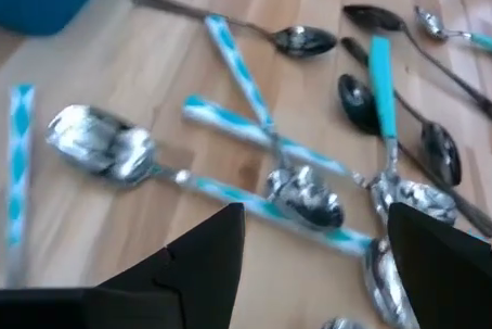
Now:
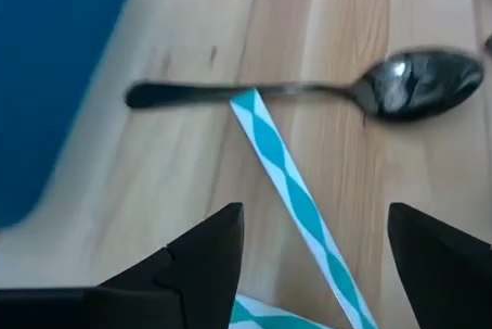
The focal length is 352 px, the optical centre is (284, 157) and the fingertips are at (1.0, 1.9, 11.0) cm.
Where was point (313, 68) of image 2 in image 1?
[255, 17]
